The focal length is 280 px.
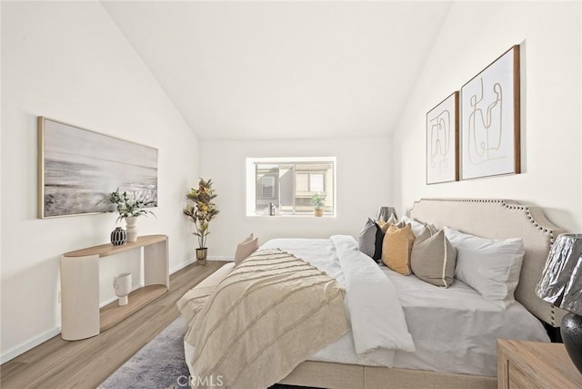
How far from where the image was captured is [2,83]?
79.1 inches

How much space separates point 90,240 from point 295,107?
312 centimetres

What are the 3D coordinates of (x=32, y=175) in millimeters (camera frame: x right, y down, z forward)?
(-2072, -153, 2221)

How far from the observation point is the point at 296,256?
97.3 inches

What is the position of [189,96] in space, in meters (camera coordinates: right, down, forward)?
(-1.52, -1.47, 4.16)

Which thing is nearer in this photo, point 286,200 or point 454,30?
point 454,30

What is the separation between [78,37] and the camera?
2.65m

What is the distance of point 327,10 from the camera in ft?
9.61

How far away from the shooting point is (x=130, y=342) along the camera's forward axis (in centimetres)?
226

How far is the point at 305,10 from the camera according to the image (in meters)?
2.95

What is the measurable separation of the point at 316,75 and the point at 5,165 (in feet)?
10.6

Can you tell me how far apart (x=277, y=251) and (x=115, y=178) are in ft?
6.68

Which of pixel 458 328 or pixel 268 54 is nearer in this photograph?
pixel 458 328

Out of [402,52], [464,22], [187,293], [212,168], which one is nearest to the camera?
[187,293]

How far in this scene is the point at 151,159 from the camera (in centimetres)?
371

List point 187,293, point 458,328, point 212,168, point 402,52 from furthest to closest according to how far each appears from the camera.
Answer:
point 212,168, point 402,52, point 187,293, point 458,328

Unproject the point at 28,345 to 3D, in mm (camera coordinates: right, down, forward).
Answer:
(-2034, 1171, 2150)

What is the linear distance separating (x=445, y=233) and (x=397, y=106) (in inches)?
103

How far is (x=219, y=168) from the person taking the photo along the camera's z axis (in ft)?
16.9

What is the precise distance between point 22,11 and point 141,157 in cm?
167

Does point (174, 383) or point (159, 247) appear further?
point (159, 247)

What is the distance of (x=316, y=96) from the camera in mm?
4035

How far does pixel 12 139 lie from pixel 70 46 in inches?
42.5
